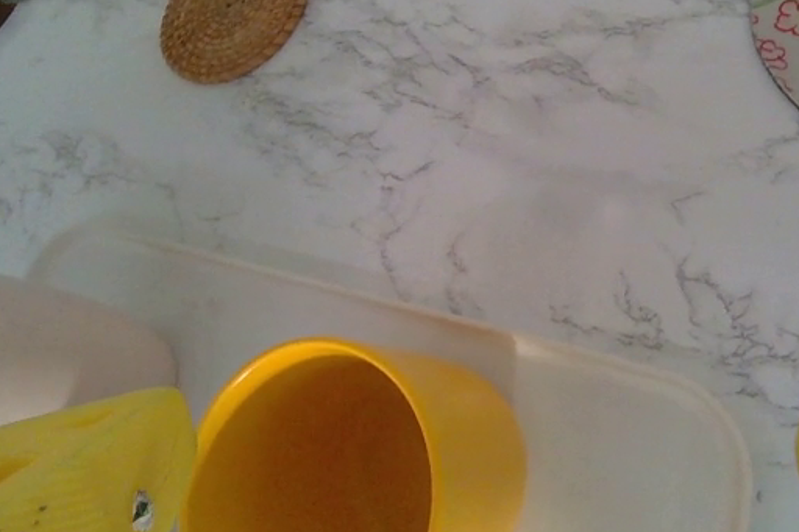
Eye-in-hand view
(1) Which side should the gripper move toward to decrease its distance from the yellow cup?
Solution: left
(2) Which horizontal side of the woven coaster at (x=236, y=5) does the robot's hand occupy in the photo?
Solution: right
(3) Given that the tray at (x=639, y=457) won't move, must the yellow cup go left or right to reach it?
Solution: right
(4) Would you say the yellow cup is closer to the viewer than the woven coaster at (x=236, y=5), or farther from the viewer?
Solution: closer
